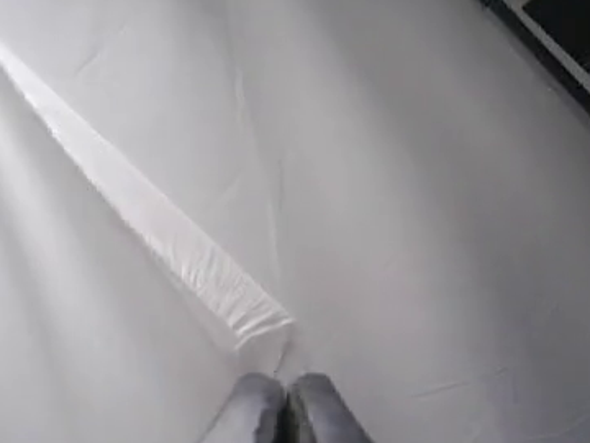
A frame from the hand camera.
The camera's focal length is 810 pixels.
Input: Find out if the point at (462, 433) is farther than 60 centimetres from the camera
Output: Yes
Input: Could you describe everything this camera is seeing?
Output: Pale grey or white fabric-like material fills most of the view, with soft shadows, creases and a shiny folded strip running diagonally on the left. Two grey gripper fingertips poke in at the bottom, close to the end of the strip. A dark object with a light edge shows in the top right corner.
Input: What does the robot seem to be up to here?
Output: Probably handling or folding a cloth
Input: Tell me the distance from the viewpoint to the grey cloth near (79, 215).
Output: Approx. 99.4 centimetres
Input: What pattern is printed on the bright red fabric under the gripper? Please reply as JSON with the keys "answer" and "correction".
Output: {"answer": "no printed pattern is visible", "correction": "the fabric is pale grey or white, not bright red"}
